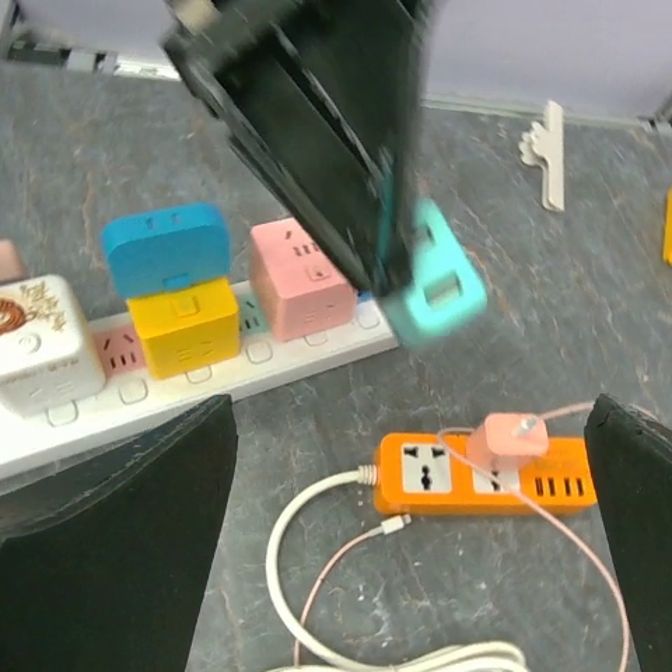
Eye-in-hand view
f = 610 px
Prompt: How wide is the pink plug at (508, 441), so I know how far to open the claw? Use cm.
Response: Maybe 5.2 cm.

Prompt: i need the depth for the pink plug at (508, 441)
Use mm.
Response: I'd estimate 385 mm.

